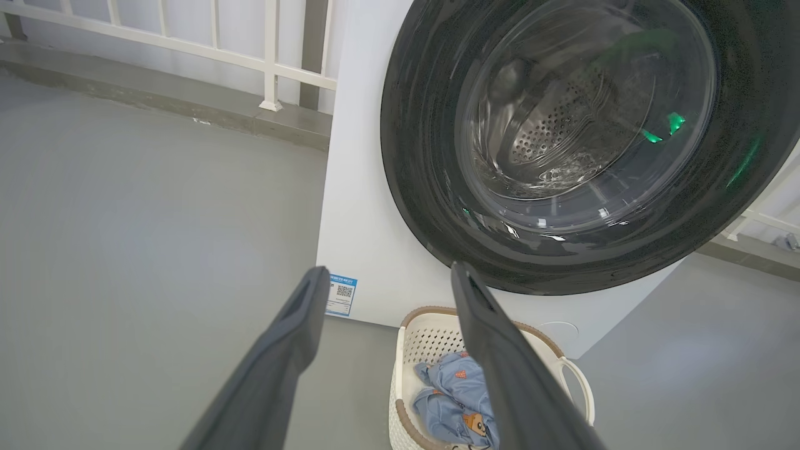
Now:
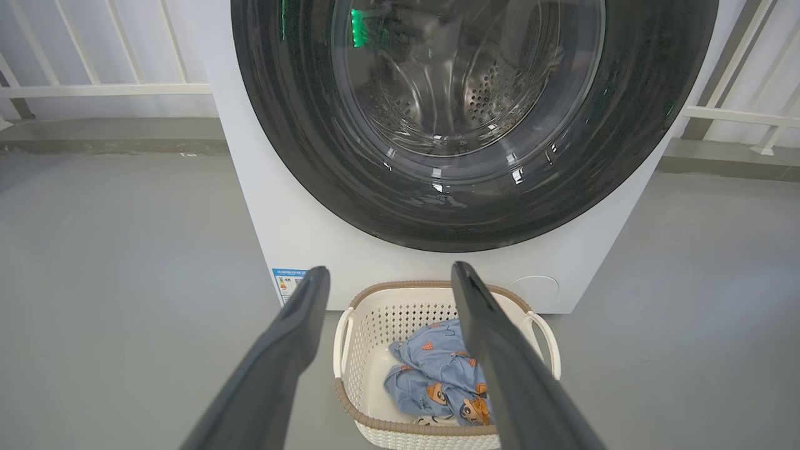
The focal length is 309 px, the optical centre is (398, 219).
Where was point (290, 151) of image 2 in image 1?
[399, 169]
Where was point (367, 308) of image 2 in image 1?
[411, 328]
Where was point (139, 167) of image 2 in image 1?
[143, 122]
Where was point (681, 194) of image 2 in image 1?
hidden
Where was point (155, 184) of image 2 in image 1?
[162, 146]
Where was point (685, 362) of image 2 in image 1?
[664, 417]
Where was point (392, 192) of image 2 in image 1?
[476, 226]
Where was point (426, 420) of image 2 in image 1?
[461, 448]
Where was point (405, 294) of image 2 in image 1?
[447, 320]
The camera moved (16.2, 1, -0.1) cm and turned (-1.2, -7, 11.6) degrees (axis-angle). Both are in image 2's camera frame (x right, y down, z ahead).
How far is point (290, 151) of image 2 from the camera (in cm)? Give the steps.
In image 1: (399, 169)
Lens distortion: small
Corrected for the turn = (399, 169) rotated by (1.2, 7, -11.6) degrees = (426, 159)
Parallax in x = 426 - 290 = 136 px
Pixels from centre = 426 - 398 = 28 px
Depth = (focal length * move right - pixels from centre * move ahead) / parallax = (309 * 16.2 - 28 * (-0.1)) / 136 = (5005.8 - (-2.8)) / 136 = 5008.6 / 136 = 36.8 cm
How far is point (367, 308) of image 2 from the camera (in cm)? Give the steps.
In image 1: (411, 328)
Lens distortion: small
Corrected for the turn = (411, 328) rotated by (1.2, 7, -11.6) degrees = (470, 314)
Parallax in x = 470 - 367 = 103 px
Pixels from centre = 470 - 398 = 72 px
Depth = (focal length * move right - pixels from centre * move ahead) / parallax = (309 * 16.2 - 72 * (-0.1)) / 103 = (5005.8 - (-7.2)) / 103 = 5013 / 103 = 48.7 cm
